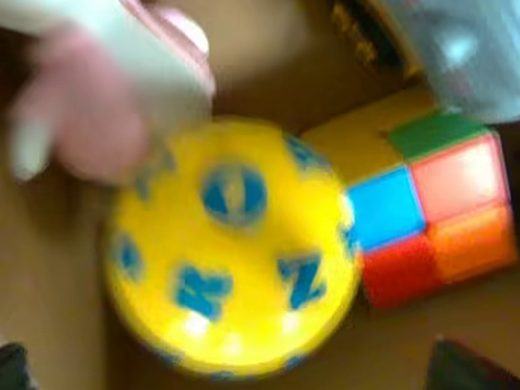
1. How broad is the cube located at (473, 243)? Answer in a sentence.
The real-world width of the cube located at (473, 243) is close to 25 millimeters.
